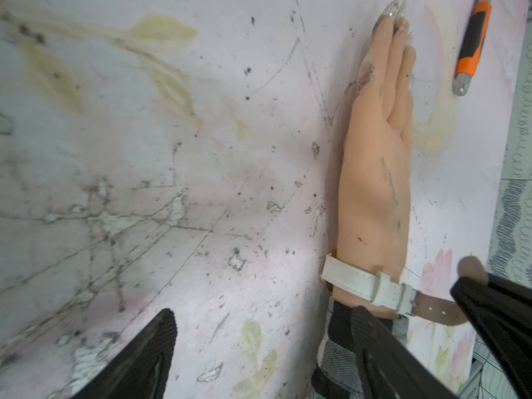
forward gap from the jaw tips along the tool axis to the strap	34mm.
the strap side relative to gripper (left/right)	Right.
